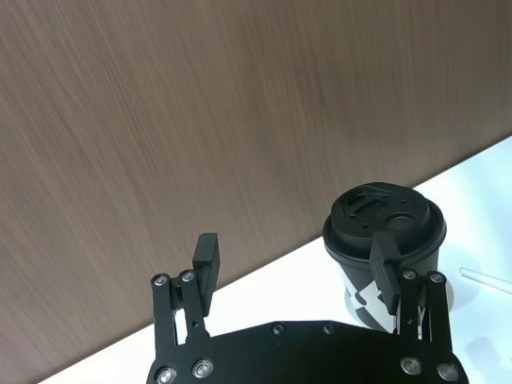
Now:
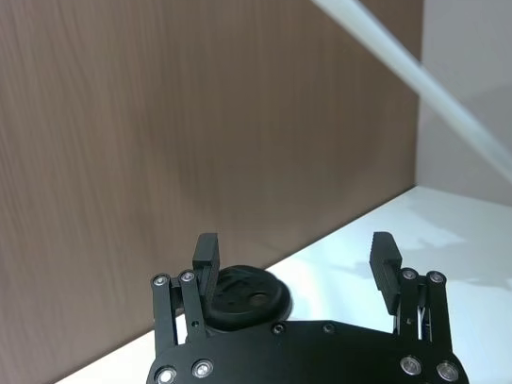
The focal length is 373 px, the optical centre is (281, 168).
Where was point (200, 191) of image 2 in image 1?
[324, 102]
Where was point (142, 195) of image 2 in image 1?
[261, 111]
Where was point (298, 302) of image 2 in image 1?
[450, 226]
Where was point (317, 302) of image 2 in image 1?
[477, 227]
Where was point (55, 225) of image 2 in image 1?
[178, 148]
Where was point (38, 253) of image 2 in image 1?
[167, 176]
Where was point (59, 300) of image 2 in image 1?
[195, 222]
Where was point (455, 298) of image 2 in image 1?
out of view
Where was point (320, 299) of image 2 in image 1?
[481, 224]
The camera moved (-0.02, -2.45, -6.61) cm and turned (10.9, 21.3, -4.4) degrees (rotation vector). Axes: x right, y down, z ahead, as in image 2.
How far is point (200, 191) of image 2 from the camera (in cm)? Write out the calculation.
In image 1: (324, 102)
Lens distortion: small
With the camera's turn undone = (324, 102) rotated by (-10.9, -21.3, 4.4) degrees = (185, 172)
Shift in y = 172 − 191 = -19 px
Pixels from centre = 172 − 168 = 4 px
Depth = (focal length × move down − pixels from centre × move ahead) ÷ shift = (373 × (-2.45) − 4 × (-6.61)) ÷ (-19) = (-913.85 − (-26.44)) ÷ (-19) = -887.41 ÷ (-19) = 46.7 cm
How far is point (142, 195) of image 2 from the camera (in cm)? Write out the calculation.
In image 1: (261, 111)
Lens distortion: small
With the camera's turn undone = (261, 111) rotated by (-10.9, -21.3, 4.4) degrees = (115, 174)
Shift in x = 115 − 142 = -27 px
Pixels from centre = 115 − 281 = -166 px
Depth = (focal length × move right − pixels from centre × move ahead) ÷ shift = (373 × (-0.02) − (-166) × (-6.61)) ÷ (-27) = (-7.46 − 1097.26) ÷ (-27) = -1104.72 ÷ (-27) = 40.9 cm
